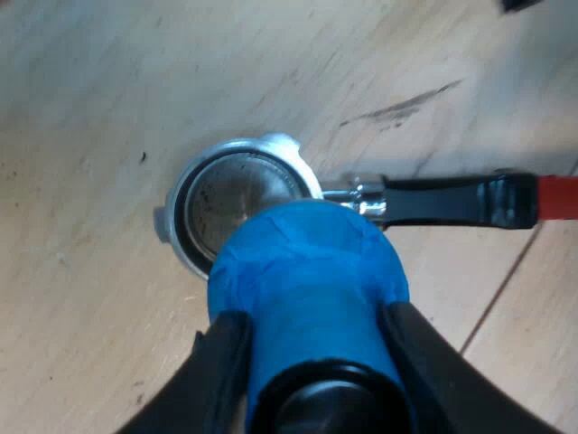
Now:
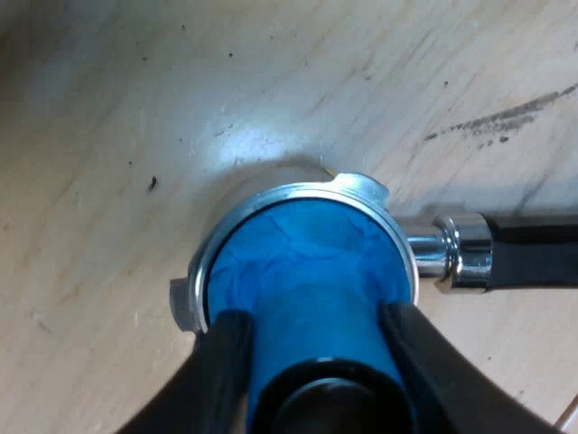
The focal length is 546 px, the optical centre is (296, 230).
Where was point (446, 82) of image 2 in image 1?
[352, 85]
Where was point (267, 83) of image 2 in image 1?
[223, 87]
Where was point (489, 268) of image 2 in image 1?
[383, 209]
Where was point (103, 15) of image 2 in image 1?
[108, 42]
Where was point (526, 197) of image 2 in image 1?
[419, 167]
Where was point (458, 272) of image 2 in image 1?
[364, 212]
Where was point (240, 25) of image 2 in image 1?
[203, 48]
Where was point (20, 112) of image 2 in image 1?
[50, 108]
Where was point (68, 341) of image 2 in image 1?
[82, 274]
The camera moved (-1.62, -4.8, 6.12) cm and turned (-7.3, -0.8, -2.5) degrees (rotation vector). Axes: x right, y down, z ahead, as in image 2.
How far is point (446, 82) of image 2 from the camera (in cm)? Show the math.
In image 1: (352, 85)
Lens distortion: small
Corrected for the turn = (352, 85) rotated by (7.3, 0.8, 2.5) degrees = (370, 10)
Shift in x = 370 - 446 = -76 px
Pixels from centre = 370 - 296 = 74 px
Depth = (focal length * move right - pixels from centre * move ahead) / shift = (546 * (-1.62) - 74 * 6.12) / (-76) = (-884.52 - 452.88) / (-76) = -1337.4 / (-76) = 17.6 cm
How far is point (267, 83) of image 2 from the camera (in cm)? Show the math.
In image 1: (223, 87)
Lens distortion: small
Corrected for the turn = (223, 87) rotated by (7.3, 0.8, 2.5) degrees = (236, 7)
Shift in y = 7 - 83 = -76 px
Pixels from centre = 7 - 230 = -223 px
Depth = (focal length * move down - pixels from centre * move ahead) / shift = (546 * (-4.8) - (-223) * 6.12) / (-76) = (-2620.8 - (-1364.76)) / (-76) = -1256.04 / (-76) = 16.5 cm
